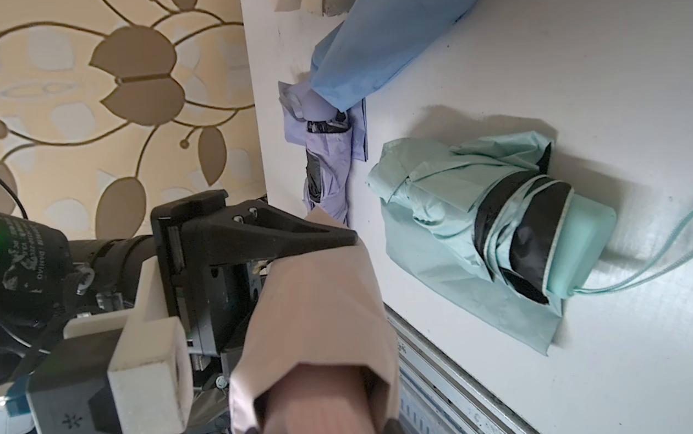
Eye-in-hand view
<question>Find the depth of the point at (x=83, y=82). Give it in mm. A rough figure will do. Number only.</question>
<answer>591</answer>
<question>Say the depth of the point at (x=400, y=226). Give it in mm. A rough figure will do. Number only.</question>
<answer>343</answer>
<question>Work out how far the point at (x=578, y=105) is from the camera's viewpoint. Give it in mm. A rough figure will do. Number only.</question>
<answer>224</answer>
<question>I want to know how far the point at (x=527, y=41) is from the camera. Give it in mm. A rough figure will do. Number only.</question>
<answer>237</answer>
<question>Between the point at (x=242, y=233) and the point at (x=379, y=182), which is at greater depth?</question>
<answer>point at (x=379, y=182)</answer>
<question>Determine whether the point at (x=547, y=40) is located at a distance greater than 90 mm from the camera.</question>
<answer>Yes</answer>
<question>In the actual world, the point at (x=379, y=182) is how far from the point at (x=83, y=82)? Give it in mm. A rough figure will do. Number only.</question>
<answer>577</answer>
